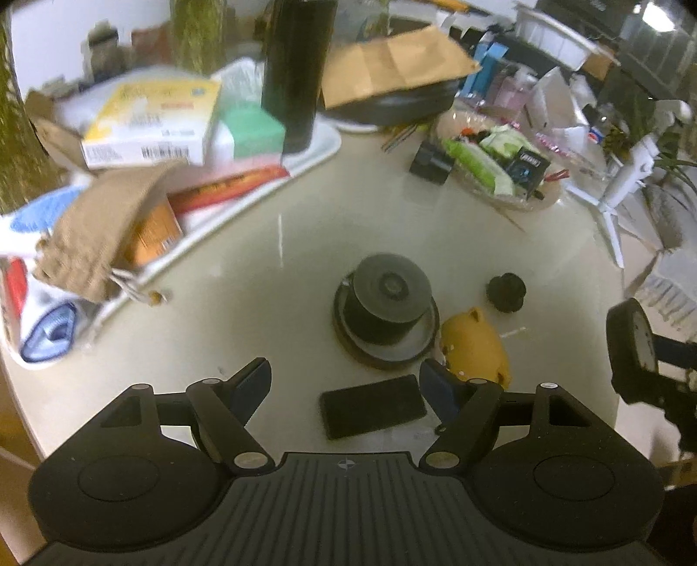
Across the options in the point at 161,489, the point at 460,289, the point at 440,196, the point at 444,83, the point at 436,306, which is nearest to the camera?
the point at 161,489

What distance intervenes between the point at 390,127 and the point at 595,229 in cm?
39.2

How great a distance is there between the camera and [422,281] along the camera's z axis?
0.235 m

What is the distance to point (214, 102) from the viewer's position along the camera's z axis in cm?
23.5

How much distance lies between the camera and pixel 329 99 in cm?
34.1

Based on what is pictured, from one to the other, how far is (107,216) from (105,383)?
0.120 meters

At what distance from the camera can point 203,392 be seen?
0.090 m

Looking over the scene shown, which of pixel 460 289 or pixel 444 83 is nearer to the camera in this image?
pixel 460 289

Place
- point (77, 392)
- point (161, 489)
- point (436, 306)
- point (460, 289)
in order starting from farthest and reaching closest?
point (460, 289) → point (436, 306) → point (77, 392) → point (161, 489)

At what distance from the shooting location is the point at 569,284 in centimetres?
33.3

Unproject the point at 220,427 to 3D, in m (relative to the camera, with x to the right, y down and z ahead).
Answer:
(-0.032, 0.035, 0.072)

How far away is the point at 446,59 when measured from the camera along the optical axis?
0.325 metres

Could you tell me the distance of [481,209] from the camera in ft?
1.220

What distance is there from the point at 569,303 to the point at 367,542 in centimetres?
37.9

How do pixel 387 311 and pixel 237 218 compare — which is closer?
pixel 387 311

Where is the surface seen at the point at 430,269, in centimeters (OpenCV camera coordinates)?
(8.0, -2.0, 29.9)

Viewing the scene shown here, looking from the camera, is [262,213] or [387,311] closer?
[387,311]

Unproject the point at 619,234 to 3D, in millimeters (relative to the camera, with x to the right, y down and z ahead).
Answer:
(536, -110, 457)

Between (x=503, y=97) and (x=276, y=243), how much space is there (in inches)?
23.14

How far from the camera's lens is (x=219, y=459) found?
62 millimetres

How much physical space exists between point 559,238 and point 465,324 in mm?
295

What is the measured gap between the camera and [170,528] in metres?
0.037

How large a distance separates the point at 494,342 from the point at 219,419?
183 millimetres
